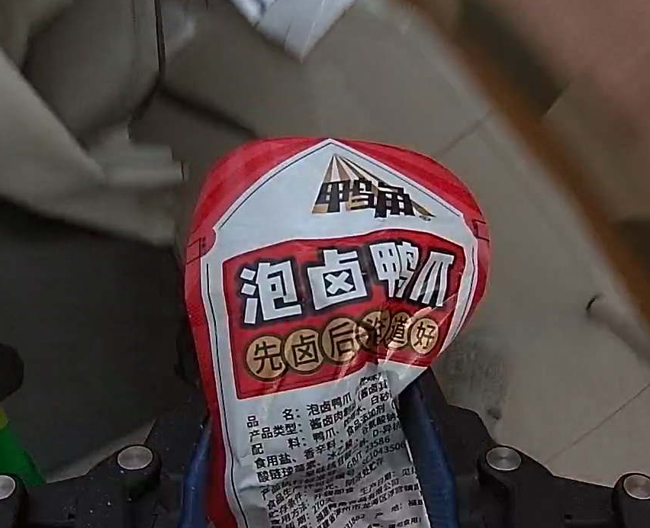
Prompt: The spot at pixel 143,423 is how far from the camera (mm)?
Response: 656mm

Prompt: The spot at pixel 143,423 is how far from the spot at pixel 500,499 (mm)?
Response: 693mm

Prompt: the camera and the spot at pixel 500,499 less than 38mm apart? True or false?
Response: false

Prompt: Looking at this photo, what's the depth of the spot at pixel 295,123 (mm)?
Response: 855mm

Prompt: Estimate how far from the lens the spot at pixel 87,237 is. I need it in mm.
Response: 685mm

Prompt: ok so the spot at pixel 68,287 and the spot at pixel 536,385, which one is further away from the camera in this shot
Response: the spot at pixel 536,385

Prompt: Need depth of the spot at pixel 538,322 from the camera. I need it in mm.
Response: 774mm

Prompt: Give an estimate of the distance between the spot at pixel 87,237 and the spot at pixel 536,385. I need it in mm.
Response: 812mm

